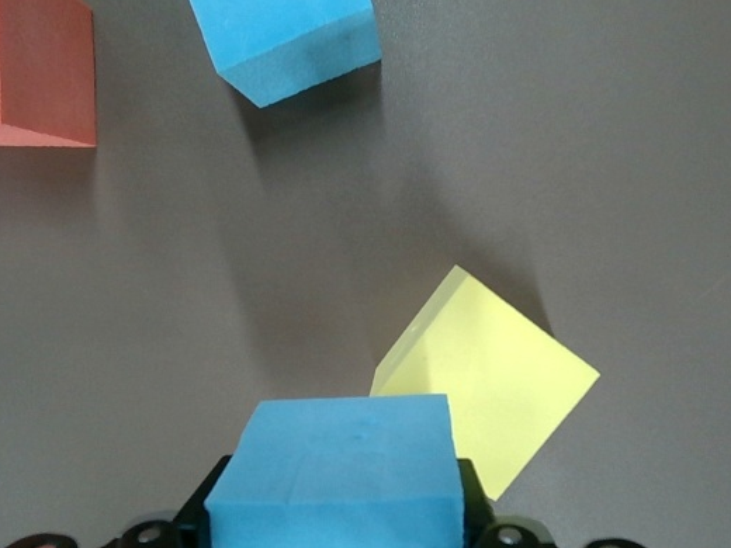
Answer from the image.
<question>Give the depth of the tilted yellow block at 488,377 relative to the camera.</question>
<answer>Approximately 19.6 cm.</answer>
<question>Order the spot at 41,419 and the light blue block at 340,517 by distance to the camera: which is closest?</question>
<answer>The light blue block at 340,517.</answer>
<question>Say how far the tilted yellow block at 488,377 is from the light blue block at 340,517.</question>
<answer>Approximately 9.4 cm.</answer>
